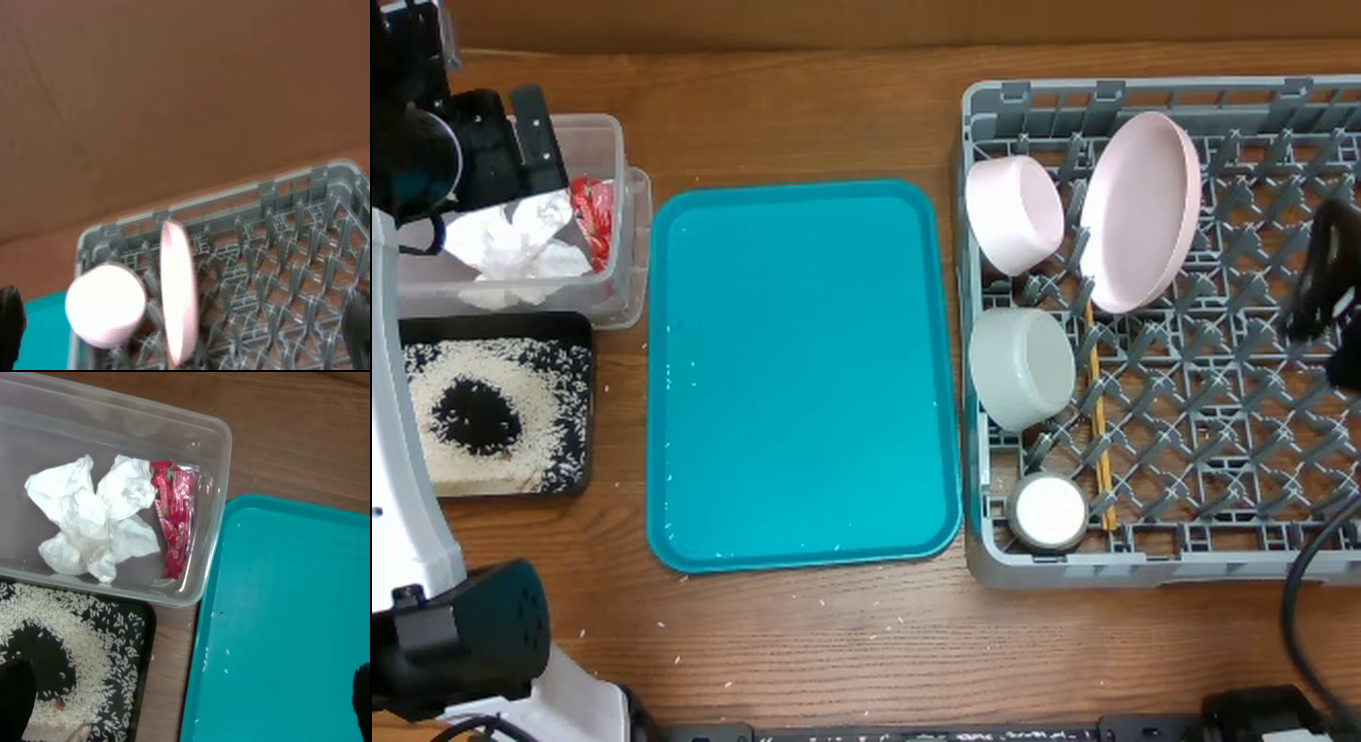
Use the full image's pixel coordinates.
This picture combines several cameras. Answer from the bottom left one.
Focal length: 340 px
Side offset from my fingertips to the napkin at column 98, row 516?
Left: 4.1 in.
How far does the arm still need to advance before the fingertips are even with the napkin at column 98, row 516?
10.6 in.
